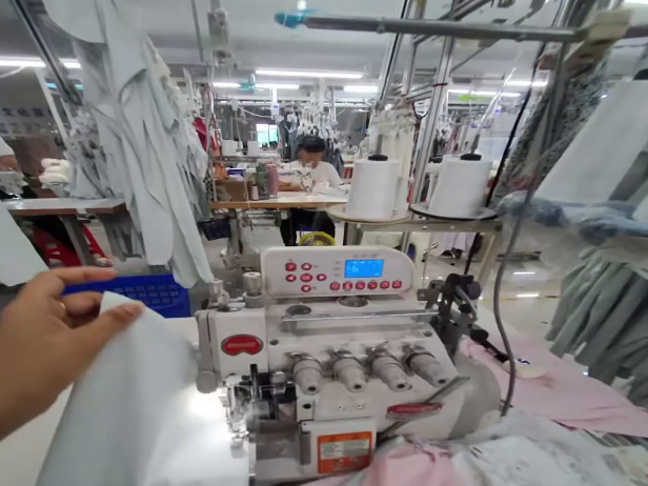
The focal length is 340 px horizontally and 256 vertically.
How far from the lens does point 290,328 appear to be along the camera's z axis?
0.285 m

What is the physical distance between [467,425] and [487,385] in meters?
0.070

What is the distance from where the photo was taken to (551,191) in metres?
0.481

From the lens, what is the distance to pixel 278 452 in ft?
0.886

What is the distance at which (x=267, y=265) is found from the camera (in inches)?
12.74

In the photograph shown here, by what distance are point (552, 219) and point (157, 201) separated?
873 millimetres

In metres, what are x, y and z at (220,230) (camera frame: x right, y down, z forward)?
(-0.701, -0.102, 2.290)

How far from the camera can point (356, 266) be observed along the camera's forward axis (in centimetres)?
34.1

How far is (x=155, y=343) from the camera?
0.837 feet

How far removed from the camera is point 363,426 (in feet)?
0.890

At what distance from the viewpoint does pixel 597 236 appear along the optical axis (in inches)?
14.23

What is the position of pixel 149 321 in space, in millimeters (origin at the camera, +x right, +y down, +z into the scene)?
(-146, 85, 260)

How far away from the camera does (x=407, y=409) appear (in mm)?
298

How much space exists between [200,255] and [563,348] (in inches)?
41.57

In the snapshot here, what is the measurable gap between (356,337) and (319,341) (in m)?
0.033

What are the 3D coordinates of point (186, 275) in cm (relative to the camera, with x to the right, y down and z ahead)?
(-43.7, 13.4, 103.2)
